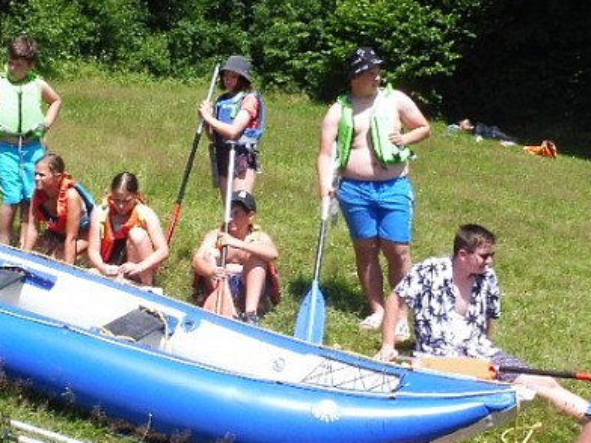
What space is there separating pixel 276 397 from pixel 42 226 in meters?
3.29

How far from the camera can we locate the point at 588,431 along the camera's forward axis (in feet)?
6.06

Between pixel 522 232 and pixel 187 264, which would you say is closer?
pixel 187 264

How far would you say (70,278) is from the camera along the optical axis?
553 centimetres

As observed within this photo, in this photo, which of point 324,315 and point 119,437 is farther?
point 324,315

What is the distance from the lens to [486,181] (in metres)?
13.2

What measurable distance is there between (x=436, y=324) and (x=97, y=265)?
208cm

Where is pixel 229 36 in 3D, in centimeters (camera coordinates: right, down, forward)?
(-138, -381, 2052)

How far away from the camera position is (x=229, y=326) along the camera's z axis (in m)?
5.13

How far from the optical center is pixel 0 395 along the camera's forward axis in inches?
180

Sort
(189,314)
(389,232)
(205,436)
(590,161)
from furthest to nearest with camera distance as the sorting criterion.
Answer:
(590,161), (389,232), (189,314), (205,436)

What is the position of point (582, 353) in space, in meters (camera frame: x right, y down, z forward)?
(1.87, 0.88, 6.75)

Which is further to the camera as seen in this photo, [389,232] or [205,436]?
[389,232]

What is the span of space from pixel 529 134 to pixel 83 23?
8.39 m

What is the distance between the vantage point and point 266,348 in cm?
498

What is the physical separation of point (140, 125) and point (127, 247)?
7.14m

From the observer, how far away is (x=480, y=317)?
5515mm

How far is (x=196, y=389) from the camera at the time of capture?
423 cm

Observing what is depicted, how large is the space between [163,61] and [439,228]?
10.8 meters

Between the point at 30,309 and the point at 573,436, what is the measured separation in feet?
9.81

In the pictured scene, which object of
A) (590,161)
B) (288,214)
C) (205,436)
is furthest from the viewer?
(590,161)

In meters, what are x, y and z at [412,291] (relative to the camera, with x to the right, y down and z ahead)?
(0.63, 0.39, 5.52)

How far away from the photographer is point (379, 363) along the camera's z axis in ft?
15.2
